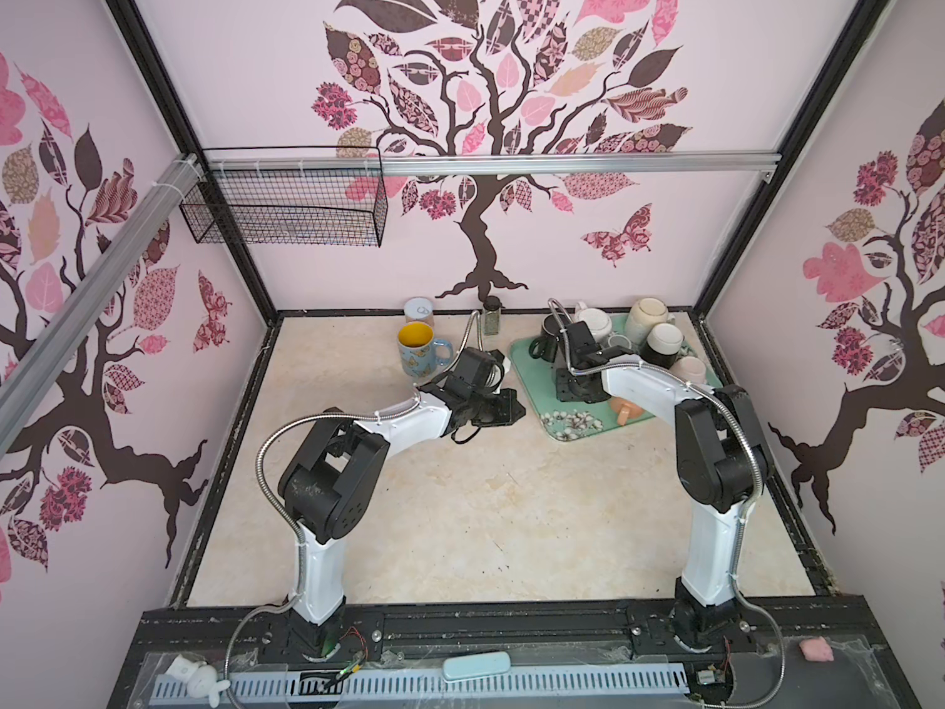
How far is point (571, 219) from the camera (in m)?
1.08
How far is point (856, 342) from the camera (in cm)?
79.4
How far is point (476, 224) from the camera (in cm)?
108.6
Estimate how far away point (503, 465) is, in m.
0.95
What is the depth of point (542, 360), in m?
1.12
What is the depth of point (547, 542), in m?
0.86
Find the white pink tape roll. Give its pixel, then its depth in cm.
(417, 309), 115.9 cm
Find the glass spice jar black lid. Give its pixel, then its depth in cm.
(492, 305), 112.9 cm
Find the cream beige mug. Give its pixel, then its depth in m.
(646, 312), 1.106 m
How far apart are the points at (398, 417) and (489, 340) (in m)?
0.59
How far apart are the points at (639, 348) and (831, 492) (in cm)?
46.4
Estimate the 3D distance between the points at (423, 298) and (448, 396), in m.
0.51
